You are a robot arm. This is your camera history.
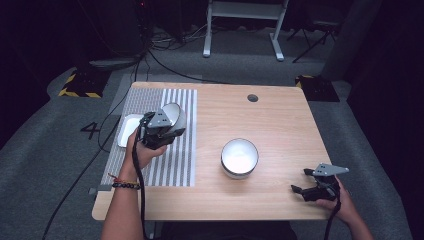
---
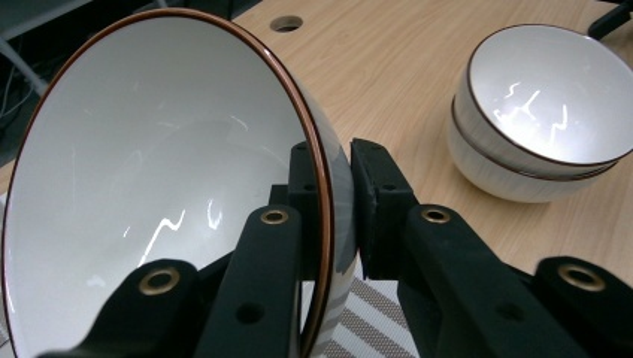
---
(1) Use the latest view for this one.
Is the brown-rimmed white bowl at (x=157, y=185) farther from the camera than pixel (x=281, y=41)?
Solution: no
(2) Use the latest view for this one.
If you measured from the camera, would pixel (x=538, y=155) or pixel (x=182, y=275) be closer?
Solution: pixel (x=182, y=275)
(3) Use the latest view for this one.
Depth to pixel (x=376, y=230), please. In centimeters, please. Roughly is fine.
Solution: approx. 8cm
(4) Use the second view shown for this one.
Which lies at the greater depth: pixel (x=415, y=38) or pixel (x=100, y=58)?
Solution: pixel (x=415, y=38)
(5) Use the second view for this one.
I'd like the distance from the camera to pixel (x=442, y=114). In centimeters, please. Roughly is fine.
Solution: approx. 34cm
